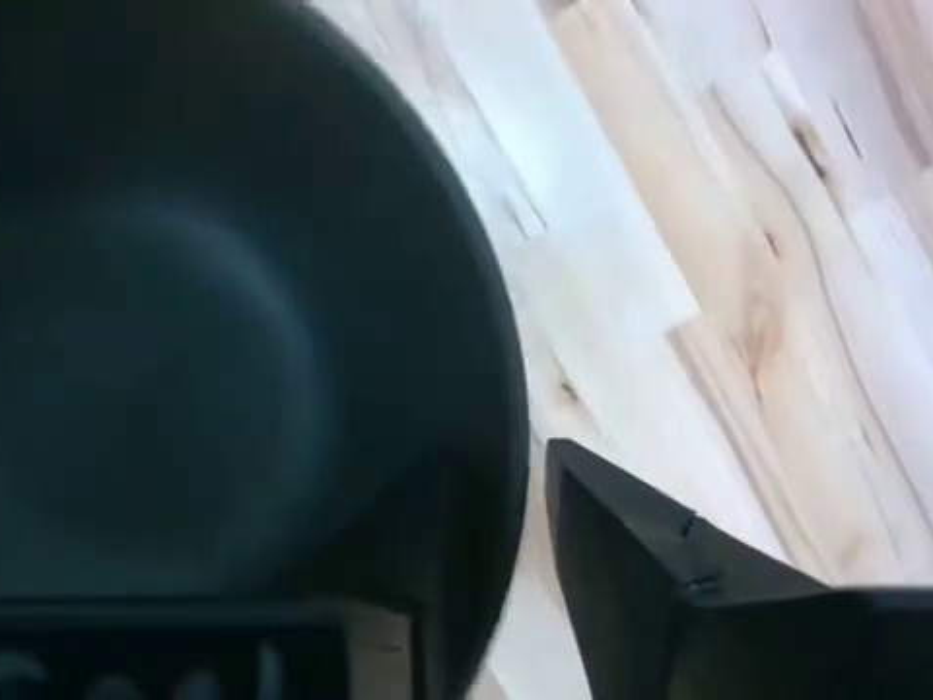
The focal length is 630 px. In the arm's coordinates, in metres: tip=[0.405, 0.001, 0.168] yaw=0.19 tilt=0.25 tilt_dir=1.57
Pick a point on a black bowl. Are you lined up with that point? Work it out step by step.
Black bowl: pixel (172, 368)
Spot straight below the gripper: (442, 348)
Offset right in the picture ≈ -0.074 m
Offset up in the picture ≈ 0.009 m, after correcting for the viewing angle (in raw pixels, the point is below the landing spot)
Picture right, in the arm's axes = (cos(yaw), sin(yaw)) = (cos(0.19), sin(0.19)) = (0.982, 0.189)
Picture up, in the arm's axes = (-sin(yaw), cos(yaw)) = (-0.189, 0.982)
Move = offset right × picture right + offset up × picture up = -0.074 × (0.982, 0.189) + 0.009 × (-0.189, 0.982) = (-0.074, -0.005) m
Goal = tip + move = (0.405, 0.001) + (-0.074, -0.005) = (0.331, -0.004) m
Length of the move = √((-0.074)² + (-0.005)²) = 0.074 m
Lined up (within 0.02 m)? 0.074 ≥ 0.02, so no
